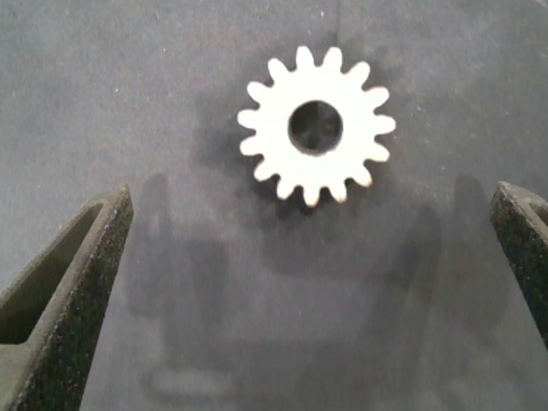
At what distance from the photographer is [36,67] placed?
0.155m

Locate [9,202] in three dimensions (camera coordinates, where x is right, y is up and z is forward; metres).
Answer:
(-0.093, 0.001, 0.166)

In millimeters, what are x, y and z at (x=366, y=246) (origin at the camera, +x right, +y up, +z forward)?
(30, -14, 159)

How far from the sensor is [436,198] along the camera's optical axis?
154 mm

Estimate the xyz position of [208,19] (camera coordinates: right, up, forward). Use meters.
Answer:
(-0.020, 0.057, 0.148)

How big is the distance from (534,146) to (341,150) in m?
0.065

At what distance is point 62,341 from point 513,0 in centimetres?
14.6

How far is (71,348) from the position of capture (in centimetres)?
8.6

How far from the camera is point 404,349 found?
0.165 metres

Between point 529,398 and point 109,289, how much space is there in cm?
14.7

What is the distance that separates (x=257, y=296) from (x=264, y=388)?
3.6 centimetres

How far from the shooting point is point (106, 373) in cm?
17.8

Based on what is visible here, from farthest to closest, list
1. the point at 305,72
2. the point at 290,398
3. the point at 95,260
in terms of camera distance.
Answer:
the point at 290,398, the point at 305,72, the point at 95,260

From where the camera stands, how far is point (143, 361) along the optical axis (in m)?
0.175

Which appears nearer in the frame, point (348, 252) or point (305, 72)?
point (305, 72)

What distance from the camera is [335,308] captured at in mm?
164

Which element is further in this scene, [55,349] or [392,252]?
[392,252]

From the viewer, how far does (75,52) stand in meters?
0.153

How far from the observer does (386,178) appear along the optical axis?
0.504 feet

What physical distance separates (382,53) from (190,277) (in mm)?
96

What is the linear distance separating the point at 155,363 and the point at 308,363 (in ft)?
0.186

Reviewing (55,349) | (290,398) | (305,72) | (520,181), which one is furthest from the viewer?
(290,398)

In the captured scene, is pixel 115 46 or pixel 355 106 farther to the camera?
pixel 115 46
